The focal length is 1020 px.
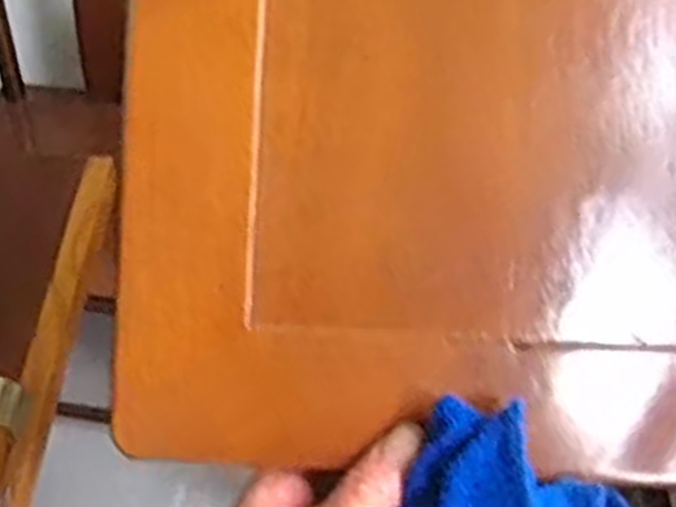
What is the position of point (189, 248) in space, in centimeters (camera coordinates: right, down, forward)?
(-5.6, -0.2, 38.0)

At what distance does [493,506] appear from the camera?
34.2 centimetres

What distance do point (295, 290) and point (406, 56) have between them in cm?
9.9

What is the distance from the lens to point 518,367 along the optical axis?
1.285ft

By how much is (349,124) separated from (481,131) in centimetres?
5.2

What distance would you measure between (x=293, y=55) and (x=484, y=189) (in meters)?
0.09

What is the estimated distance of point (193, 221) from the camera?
0.38 metres

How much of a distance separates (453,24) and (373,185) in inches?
2.73

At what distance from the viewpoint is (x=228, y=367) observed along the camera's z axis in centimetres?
37.7

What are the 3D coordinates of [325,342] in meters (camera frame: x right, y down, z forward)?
(-0.005, 0.033, 0.383)

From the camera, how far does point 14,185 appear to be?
42.07 inches

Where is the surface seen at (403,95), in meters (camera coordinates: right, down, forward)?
(0.024, -0.059, 0.399)

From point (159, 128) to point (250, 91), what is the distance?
3.7 centimetres

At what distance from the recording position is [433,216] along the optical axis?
15.65 inches

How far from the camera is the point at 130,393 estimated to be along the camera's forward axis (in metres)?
0.37

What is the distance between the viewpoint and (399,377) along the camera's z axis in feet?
1.26

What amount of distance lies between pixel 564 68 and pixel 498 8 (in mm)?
34

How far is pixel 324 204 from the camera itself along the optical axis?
388mm
